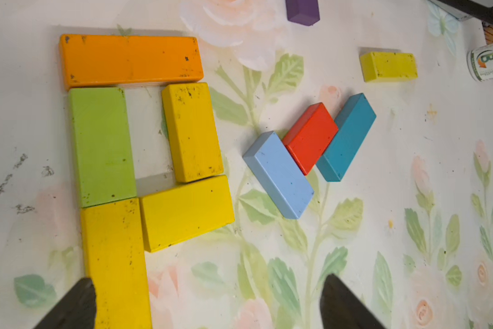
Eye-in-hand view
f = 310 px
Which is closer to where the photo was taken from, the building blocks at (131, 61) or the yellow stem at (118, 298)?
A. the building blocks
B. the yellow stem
B.
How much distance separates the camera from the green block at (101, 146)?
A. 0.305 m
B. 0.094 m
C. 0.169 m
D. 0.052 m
C.
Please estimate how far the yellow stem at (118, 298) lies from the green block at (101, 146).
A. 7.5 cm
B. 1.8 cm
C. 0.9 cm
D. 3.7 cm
A.
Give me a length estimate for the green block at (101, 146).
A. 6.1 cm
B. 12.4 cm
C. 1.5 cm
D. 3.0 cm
A.
